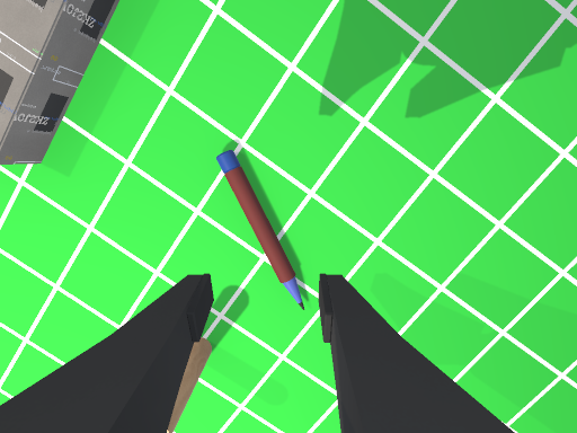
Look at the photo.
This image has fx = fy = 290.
How far is the marker at pixel x=259, y=222 to the point at x=183, y=179?
Answer:
Somewhere around 6.4 centimetres.
Give the depth of the marker at pixel x=259, y=222 relative to the camera.
Answer:
Roughly 19.9 centimetres from the viewpoint.
Now determine: the point at x=491, y=84 or the point at x=109, y=266, which is farther from the camera?
Answer:
I think the point at x=109, y=266.
